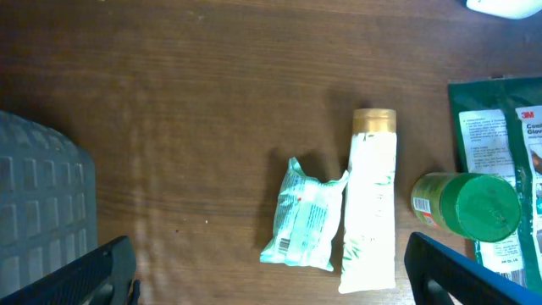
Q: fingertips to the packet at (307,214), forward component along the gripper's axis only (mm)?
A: 176 mm
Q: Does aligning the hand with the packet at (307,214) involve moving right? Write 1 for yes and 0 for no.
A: 1
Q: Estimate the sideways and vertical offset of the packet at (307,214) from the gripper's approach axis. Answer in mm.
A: 41 mm to the right; 126 mm down
